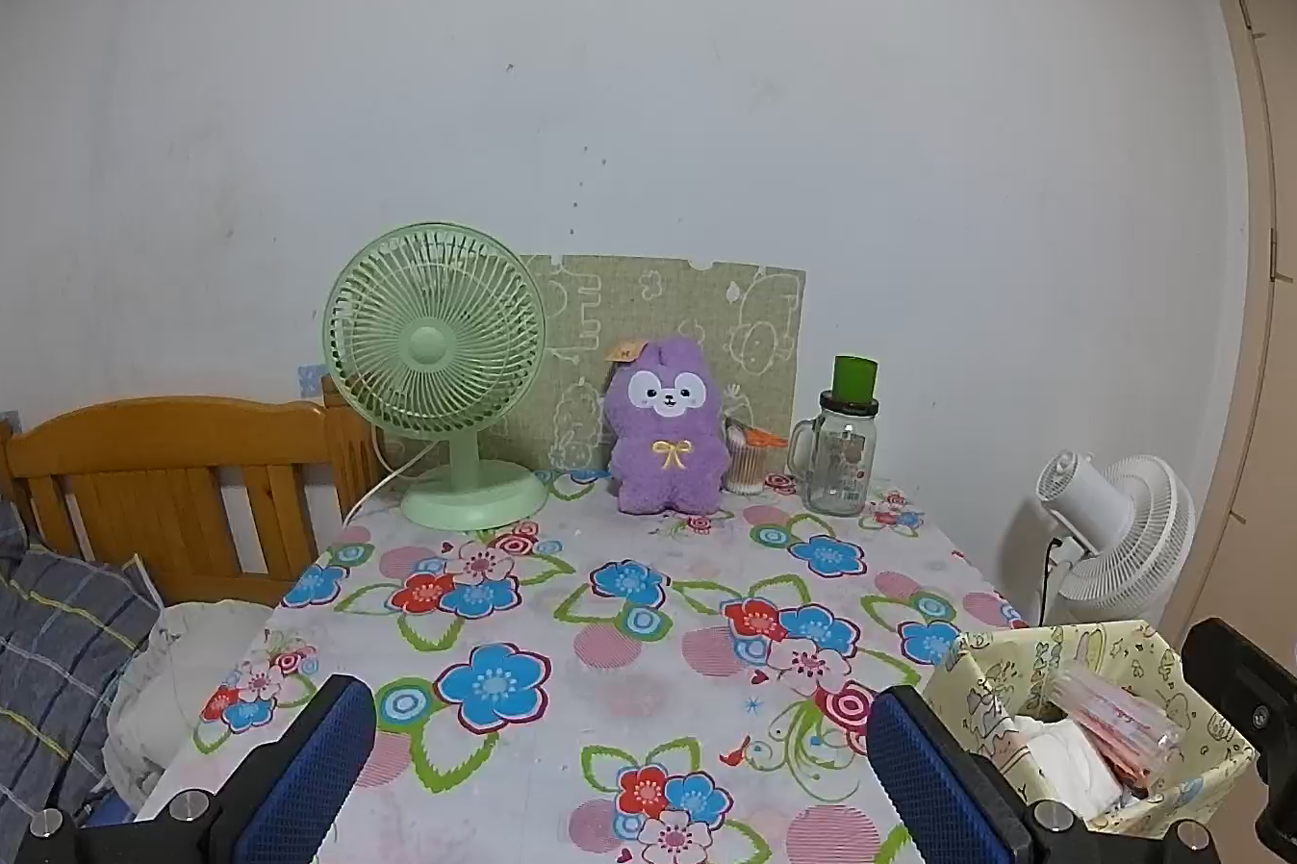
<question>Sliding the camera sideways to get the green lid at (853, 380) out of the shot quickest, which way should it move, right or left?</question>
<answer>left</answer>
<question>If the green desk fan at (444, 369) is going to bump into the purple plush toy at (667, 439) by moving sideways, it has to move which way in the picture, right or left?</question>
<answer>right</answer>
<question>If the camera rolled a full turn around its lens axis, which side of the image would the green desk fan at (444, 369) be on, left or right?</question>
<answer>left</answer>
